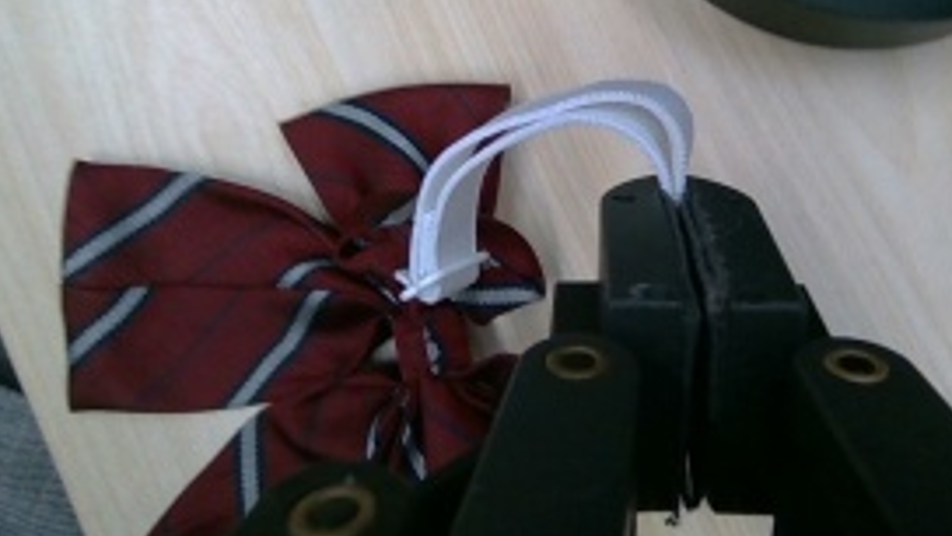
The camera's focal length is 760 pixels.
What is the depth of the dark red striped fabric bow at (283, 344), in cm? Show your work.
Real span: about 12.1 cm
Edges: (73, 396), (539, 282)
Span in the image = sqrt((539 - 73)^2 + (396 - 282)^2) = 480 px
Depth = focal length * real span / span in the image = 760 * 12.1 / 480 = 19.2 cm
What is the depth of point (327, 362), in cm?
19.4
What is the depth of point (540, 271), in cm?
20.1
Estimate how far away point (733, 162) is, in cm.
20.9
